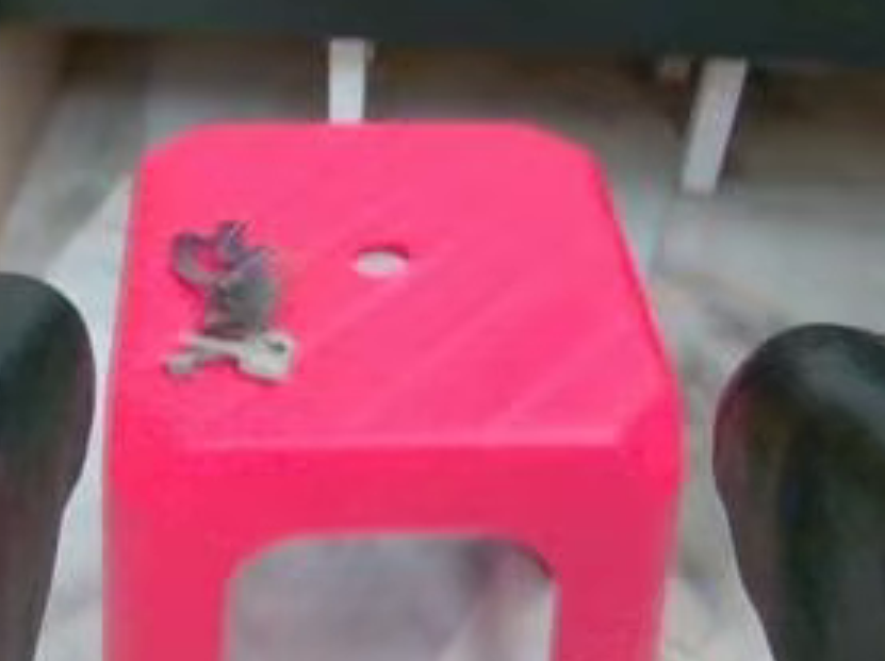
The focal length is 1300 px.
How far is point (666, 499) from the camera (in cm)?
59.5
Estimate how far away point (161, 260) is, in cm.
64.6
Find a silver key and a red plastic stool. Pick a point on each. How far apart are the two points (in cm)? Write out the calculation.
Silver key: pixel (266, 352), depth ≈ 58.6 cm
Red plastic stool: pixel (480, 387), depth ≈ 58.2 cm
Gap in the image plane ≈ 9.8 cm
Depth gap = 58.6 − 58.2 = 0.4 cm
Straight-line distance = √(gap in the image plane² + depth gap²) = √(9.8² + 0.4²) = 9.8 cm
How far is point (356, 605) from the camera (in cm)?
101.1
